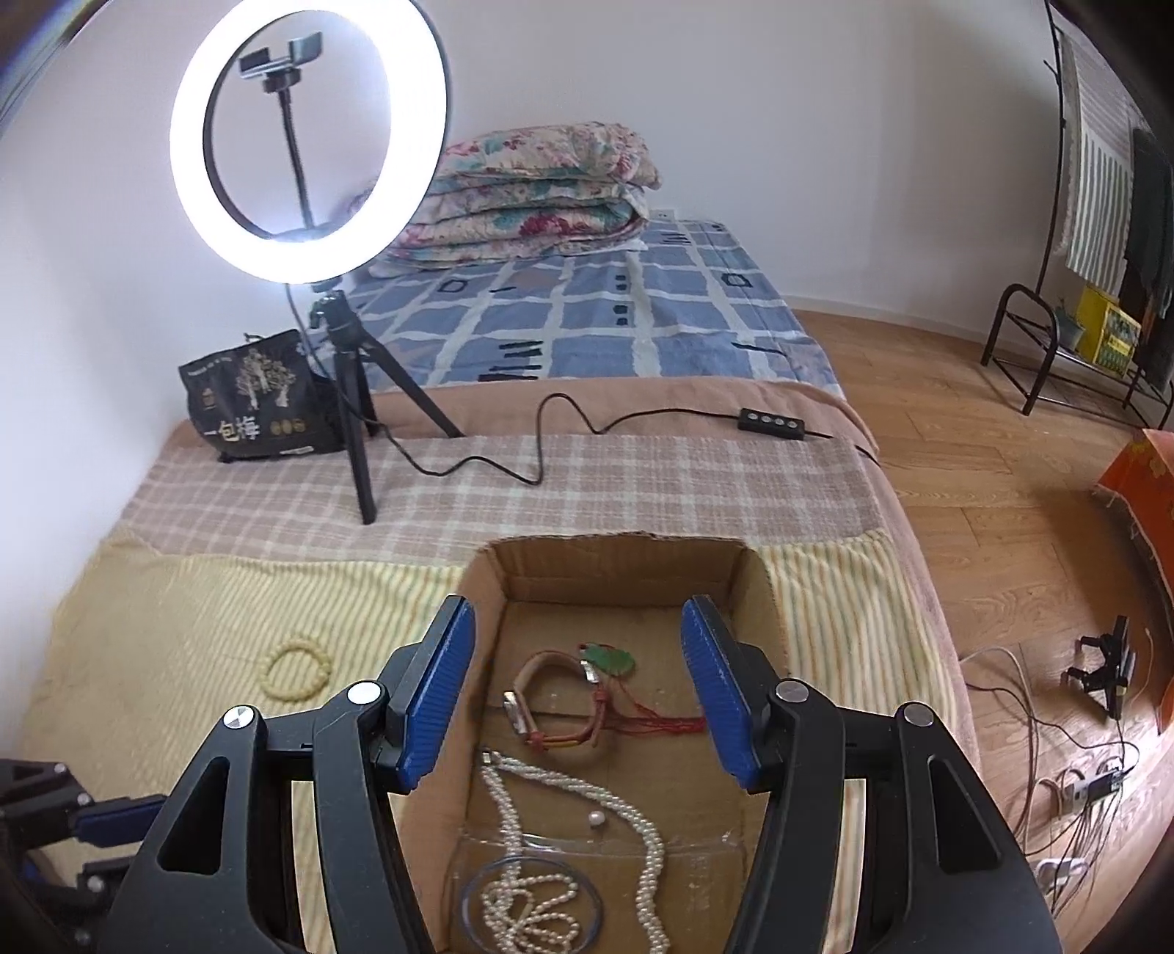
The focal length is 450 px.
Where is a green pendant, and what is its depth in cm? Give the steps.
Pixel: (610, 656)
Opposite edges: (579, 652), (635, 668)
Size in the image = √((635 − 579)² + (668 − 652)²) = 58 px
Physical size ≈ 3.4 cm
Depth = focal length × physical size / size in the image = 450 × 3.4 / 58 = 26.4 cm
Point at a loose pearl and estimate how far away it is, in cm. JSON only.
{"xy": [596, 819], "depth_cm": 18.9}
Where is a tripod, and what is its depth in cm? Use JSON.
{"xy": [351, 412], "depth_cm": 34.5}
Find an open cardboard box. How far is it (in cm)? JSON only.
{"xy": [485, 588], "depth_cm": 26.2}
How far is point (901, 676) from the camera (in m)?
0.221
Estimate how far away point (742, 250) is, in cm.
93.3
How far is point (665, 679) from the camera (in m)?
0.245
